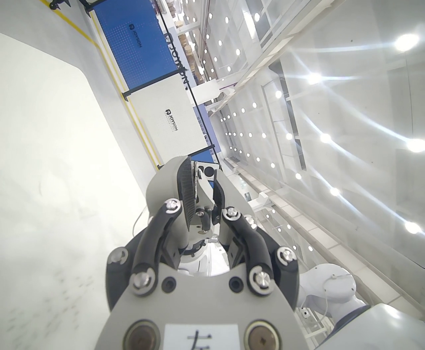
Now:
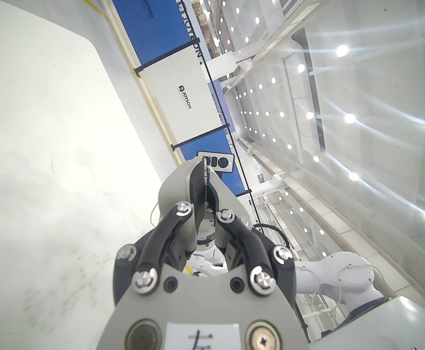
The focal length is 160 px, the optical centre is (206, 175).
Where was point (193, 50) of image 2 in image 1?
[179, 78]
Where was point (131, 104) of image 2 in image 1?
[118, 126]
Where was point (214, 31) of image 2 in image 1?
[199, 60]
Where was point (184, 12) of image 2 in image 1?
[170, 42]
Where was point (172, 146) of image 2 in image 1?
[159, 167]
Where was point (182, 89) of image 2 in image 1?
[168, 113]
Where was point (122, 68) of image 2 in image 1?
[110, 92]
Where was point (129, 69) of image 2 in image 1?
[117, 93]
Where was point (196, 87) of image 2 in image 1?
[182, 110]
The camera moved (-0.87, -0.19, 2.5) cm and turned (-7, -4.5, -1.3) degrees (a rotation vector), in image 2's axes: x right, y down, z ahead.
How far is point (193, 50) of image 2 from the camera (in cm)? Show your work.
Same point in image 1: (179, 78)
Lens distortion: small
With the camera's turn undone = (179, 78) rotated by (7, 4.5, 1.3) degrees = (193, 50)
Shift in x = 193 - 193 = 0 px, too small to triangulate
Estimated depth ≈ 243.2 cm
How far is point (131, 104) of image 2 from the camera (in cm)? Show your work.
Same point in image 1: (118, 126)
Lens distortion: small
With the camera's turn undone = (118, 126) rotated by (7, 4.5, 1.3) degrees = (131, 104)
Shift in x = 131 - 131 = 0 px, too small to triangulate
Estimated depth ≈ 213.2 cm
